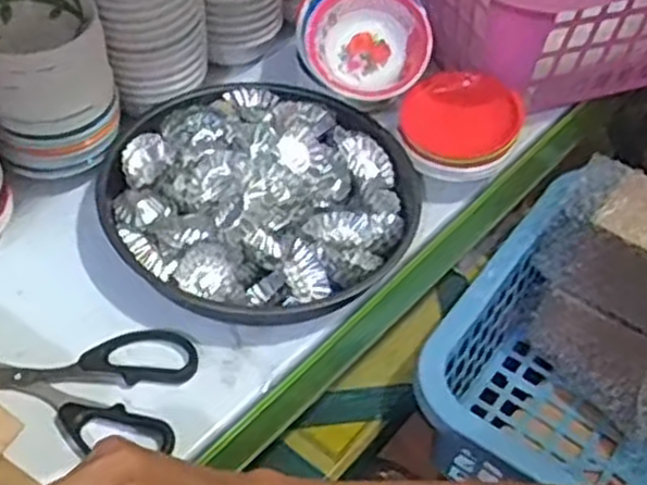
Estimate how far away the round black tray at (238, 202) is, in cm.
58.1
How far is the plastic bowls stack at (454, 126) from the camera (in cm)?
61.0
